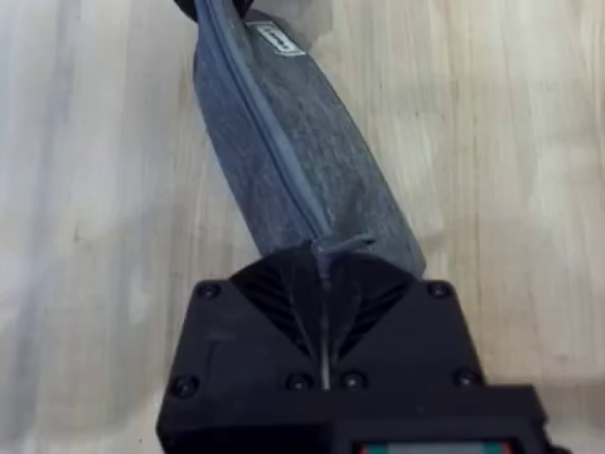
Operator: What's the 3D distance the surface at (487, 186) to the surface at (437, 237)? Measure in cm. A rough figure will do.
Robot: 4 centimetres
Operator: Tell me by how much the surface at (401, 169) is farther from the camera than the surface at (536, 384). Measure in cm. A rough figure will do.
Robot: 4 centimetres
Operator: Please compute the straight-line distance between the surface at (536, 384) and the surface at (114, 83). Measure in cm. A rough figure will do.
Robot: 35 centimetres
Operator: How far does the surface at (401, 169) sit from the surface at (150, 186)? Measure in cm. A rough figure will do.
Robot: 18 centimetres
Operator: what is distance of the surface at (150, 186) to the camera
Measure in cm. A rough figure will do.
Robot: 33 centimetres
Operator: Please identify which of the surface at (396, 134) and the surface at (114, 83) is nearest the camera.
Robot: The surface at (396, 134)
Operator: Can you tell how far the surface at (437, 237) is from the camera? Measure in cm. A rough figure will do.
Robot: 28 centimetres
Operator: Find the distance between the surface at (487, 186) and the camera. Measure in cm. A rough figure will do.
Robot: 28 centimetres
